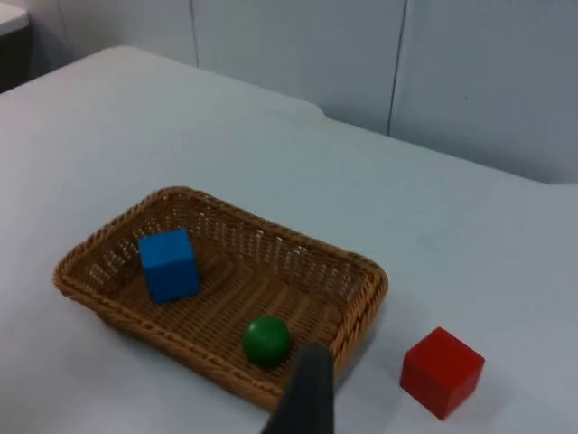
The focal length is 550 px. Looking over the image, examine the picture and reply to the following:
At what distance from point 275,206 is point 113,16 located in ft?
2.108

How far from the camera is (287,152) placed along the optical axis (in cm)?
82.3

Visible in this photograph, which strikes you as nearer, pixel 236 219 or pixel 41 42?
pixel 236 219

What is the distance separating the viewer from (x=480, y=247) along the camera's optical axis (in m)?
0.656

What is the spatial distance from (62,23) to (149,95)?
40.5cm

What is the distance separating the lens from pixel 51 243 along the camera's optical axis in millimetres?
664

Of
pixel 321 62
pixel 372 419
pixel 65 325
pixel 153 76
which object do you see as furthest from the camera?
pixel 153 76

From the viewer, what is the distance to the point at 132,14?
3.514 ft

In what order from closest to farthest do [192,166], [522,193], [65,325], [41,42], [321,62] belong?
[65,325]
[522,193]
[192,166]
[321,62]
[41,42]

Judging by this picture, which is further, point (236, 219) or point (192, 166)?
point (192, 166)

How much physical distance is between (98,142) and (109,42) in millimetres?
412

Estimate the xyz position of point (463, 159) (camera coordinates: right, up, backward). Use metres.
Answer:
(0.267, 0.111, -0.841)

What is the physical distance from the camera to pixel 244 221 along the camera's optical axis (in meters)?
0.601

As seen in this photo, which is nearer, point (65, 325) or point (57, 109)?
point (65, 325)

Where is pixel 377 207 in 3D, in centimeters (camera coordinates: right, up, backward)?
(11.7, 3.3, -71.7)

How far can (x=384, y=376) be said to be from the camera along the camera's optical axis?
20.39 inches

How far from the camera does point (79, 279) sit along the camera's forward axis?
1.816 feet

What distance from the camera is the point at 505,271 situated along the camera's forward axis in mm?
625

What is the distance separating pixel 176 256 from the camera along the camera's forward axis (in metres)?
0.548

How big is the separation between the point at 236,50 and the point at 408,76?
1.065 feet

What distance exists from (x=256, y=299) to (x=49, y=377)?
0.682ft

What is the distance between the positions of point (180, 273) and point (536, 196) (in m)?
0.481

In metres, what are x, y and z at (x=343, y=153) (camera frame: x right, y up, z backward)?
(0.083, 0.119, -0.821)
